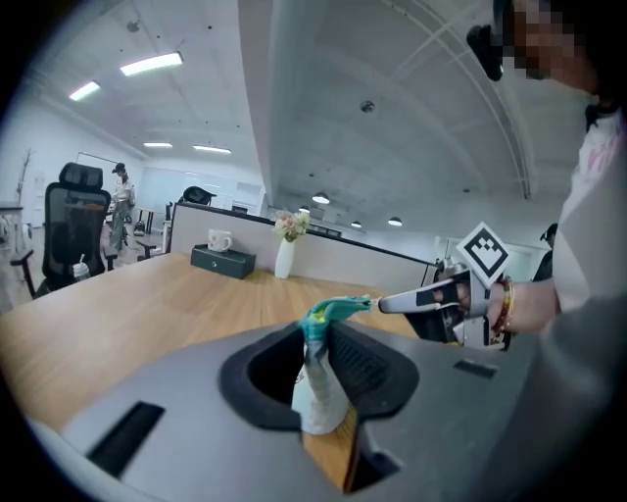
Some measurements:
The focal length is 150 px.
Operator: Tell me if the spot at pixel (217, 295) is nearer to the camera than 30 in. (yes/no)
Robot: yes
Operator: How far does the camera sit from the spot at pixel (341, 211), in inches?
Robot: 252.7 in
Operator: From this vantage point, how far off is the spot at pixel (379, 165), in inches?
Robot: 136.1 in
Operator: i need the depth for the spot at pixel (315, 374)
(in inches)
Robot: 3.5 in
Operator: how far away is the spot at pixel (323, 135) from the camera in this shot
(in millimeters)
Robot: 2902 mm
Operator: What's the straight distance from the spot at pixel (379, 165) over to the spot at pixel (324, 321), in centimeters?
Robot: 442.3 cm
